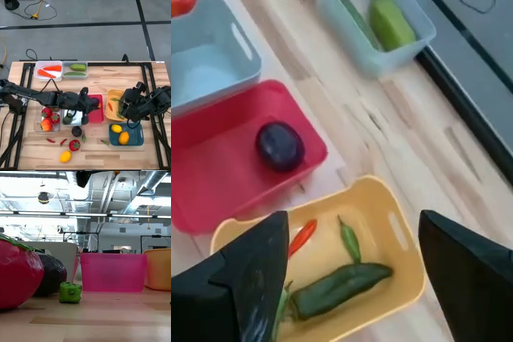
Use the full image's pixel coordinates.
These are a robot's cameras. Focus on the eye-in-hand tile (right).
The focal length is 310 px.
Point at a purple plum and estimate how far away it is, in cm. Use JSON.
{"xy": [278, 145], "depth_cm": 36.7}
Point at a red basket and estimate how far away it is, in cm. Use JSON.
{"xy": [208, 181], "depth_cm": 38.9}
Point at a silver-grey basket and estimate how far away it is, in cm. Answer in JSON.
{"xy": [198, 65], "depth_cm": 44.2}
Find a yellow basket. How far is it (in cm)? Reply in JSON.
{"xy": [313, 263], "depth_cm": 37.8}
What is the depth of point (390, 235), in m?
0.370
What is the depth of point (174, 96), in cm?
41.7
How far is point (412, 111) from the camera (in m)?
0.500
